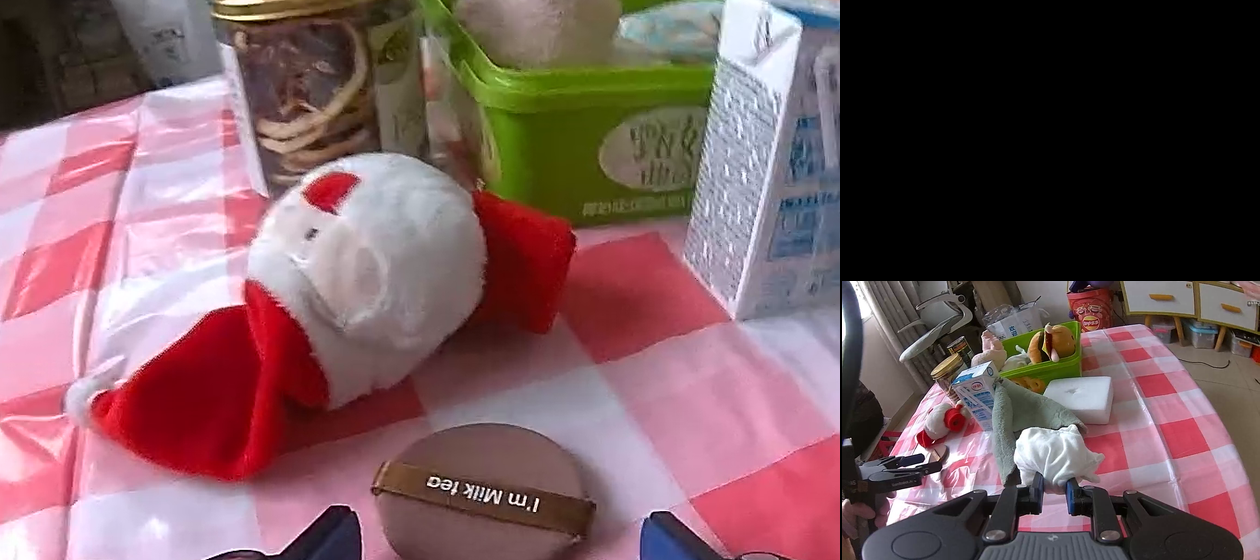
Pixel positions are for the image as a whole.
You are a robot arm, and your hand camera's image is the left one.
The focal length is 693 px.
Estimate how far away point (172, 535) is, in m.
0.171
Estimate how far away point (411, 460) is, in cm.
17.9
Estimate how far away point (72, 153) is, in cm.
35.4
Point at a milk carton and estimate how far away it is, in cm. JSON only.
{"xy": [803, 158], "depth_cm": 18.9}
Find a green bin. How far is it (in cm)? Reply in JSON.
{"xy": [572, 131], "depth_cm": 23.8}
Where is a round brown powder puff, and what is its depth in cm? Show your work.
Location: (484, 529)
Endpoints: (391, 546), (583, 467)
Apparent span = sqrt((583 - 391)^2 + (546 - 467)^2) = 208 px
Actual span ≈ 5.3 cm
Distance = focal length * actual span / apparent span = 693 * 5.3 / 208 = 17.7 cm
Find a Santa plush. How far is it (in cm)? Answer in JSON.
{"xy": [360, 288], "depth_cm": 17.6}
